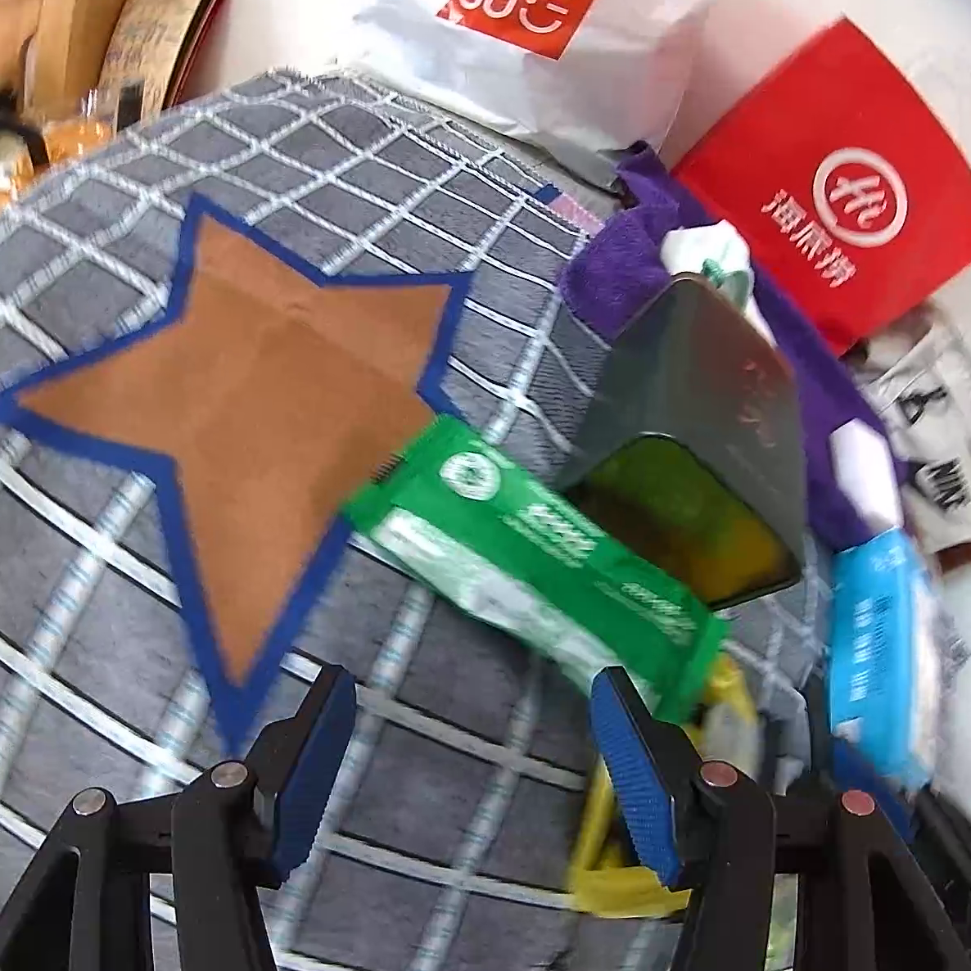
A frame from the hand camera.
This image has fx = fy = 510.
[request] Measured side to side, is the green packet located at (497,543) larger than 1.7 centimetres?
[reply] Yep.
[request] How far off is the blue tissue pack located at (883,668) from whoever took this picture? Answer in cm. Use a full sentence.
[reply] The distance between the lens and the blue tissue pack located at (883,668) is 20.1 centimetres.
